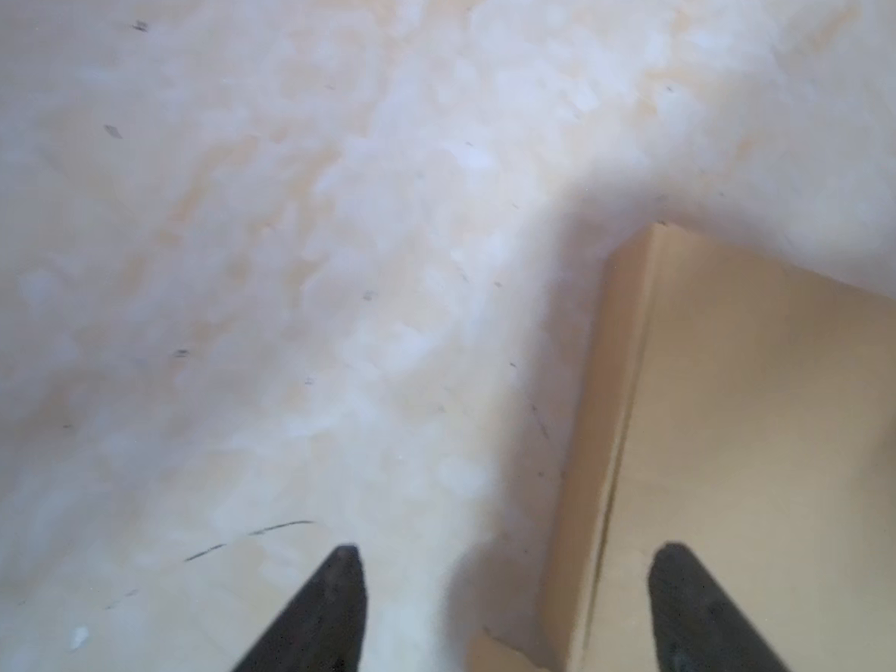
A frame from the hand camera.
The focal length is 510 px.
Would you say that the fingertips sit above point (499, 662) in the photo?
Yes.

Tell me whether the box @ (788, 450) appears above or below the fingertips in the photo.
In the photo, the box @ (788, 450) is above the fingertips.

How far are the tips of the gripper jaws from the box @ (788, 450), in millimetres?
It's 144 millimetres.

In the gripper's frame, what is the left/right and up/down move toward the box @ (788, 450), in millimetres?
It's 106 millimetres to the right and 50 millimetres down in the gripper's frame.

